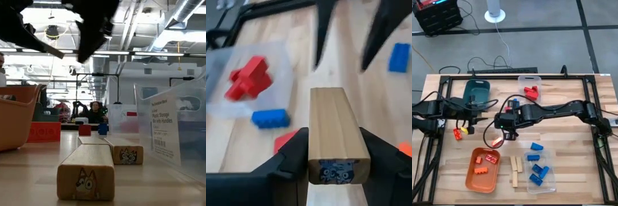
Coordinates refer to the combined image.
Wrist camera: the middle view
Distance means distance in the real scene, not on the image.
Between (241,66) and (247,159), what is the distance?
0.246 meters

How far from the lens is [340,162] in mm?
72

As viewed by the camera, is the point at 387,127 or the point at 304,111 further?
the point at 304,111

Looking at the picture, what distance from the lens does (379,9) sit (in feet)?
0.520

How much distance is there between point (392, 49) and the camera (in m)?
0.371

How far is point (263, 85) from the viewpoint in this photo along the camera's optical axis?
40.3cm

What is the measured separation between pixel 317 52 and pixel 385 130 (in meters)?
0.200

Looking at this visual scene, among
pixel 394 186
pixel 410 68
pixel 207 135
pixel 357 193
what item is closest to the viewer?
pixel 394 186

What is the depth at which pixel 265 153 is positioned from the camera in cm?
33.0

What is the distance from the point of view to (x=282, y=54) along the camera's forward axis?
37.0 cm

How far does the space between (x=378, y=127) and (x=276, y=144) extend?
0.581 feet

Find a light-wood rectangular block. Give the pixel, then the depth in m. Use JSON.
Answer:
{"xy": [336, 133], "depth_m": 0.086}

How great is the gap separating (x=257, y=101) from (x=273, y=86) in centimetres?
4.2

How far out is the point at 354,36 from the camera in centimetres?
46.0

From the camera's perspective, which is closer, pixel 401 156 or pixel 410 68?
pixel 401 156

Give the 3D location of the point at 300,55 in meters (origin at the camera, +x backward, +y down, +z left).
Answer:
(-0.469, -0.119, 0.022)

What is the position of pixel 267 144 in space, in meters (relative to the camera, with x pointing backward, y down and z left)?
(-0.341, 0.075, 0.076)

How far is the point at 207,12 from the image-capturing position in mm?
3234
